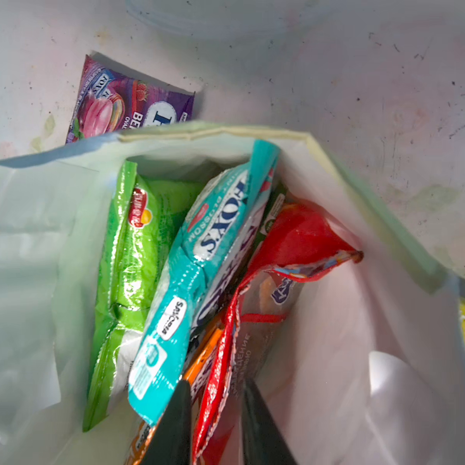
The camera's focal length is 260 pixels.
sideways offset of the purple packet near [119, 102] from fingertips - left: 11.3 cm
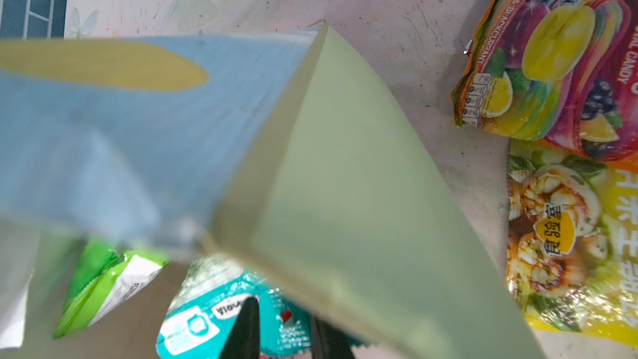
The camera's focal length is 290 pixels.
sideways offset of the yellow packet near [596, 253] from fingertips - right: 19.6 cm
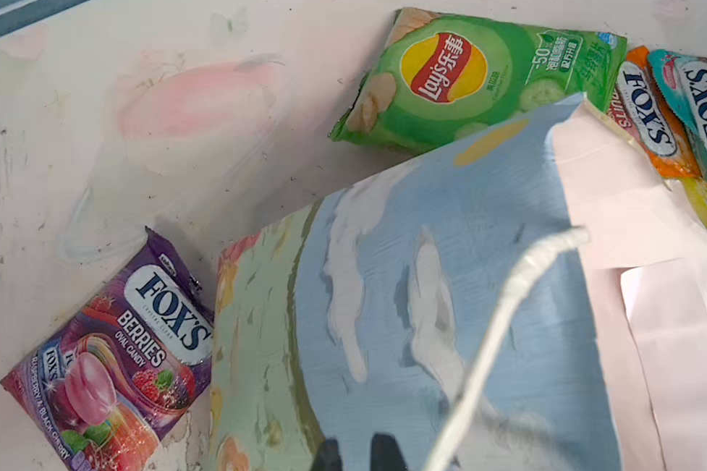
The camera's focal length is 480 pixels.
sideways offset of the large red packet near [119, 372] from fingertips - left: 17.8 cm
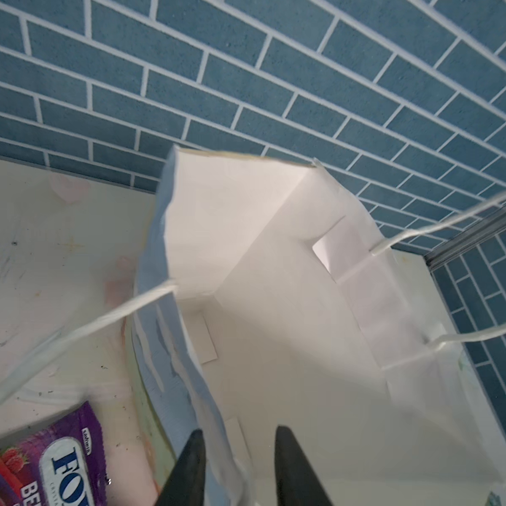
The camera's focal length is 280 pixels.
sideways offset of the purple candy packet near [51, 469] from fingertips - left: 17.1 cm
